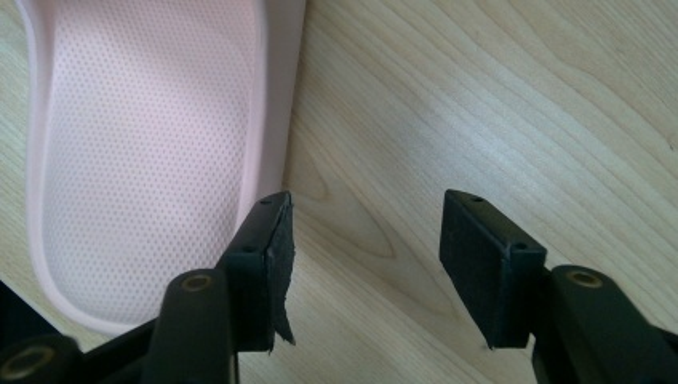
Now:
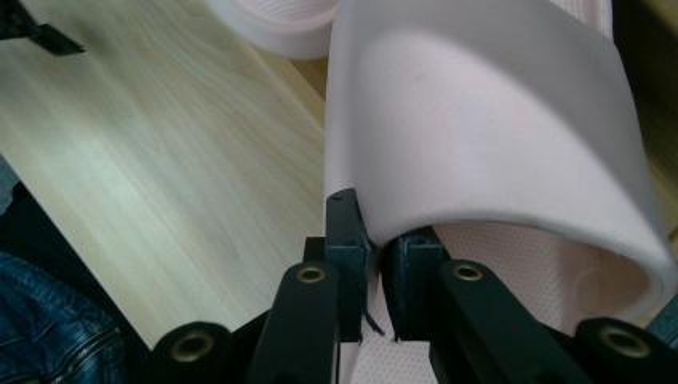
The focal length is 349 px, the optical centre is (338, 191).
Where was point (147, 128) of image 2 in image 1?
out of view
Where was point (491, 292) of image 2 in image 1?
on the gripper
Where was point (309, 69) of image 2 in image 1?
out of view
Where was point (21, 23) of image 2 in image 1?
out of view
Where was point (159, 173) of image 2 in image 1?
out of view
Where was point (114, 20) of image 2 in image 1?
out of view
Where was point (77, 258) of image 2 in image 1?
out of view
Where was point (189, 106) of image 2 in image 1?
out of view
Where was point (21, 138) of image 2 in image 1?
out of view
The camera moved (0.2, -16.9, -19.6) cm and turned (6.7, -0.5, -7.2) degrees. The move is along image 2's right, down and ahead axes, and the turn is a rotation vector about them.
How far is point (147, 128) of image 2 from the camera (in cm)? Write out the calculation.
Match in image 1: out of view, so can't triangulate
Estimated depth ≈ 37.3 cm
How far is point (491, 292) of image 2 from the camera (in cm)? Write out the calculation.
Match in image 1: it moves with the camera, so can't triangulate
Estimated depth ≈ 6.6 cm
